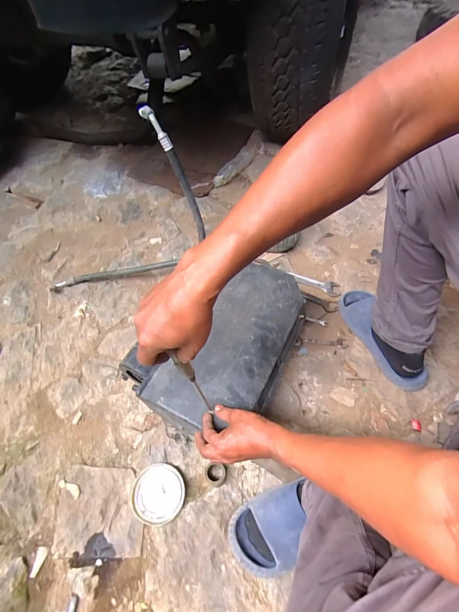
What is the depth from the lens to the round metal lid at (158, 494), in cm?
62.1
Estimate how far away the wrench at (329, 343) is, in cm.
81.1
